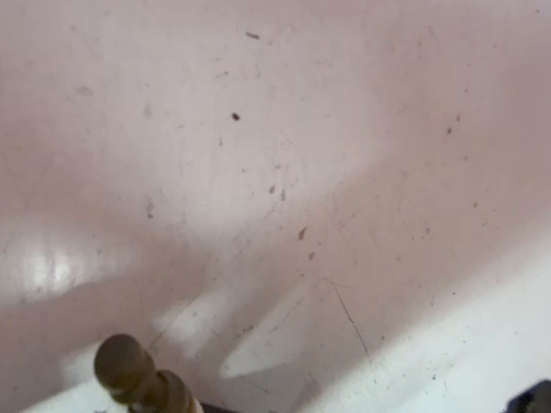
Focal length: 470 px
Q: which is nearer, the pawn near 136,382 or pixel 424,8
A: the pawn near 136,382
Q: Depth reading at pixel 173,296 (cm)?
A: 11.6 cm
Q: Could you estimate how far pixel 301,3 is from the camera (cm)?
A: 11.6 cm
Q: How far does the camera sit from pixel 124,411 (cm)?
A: 11.5 cm
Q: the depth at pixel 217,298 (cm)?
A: 12.7 cm
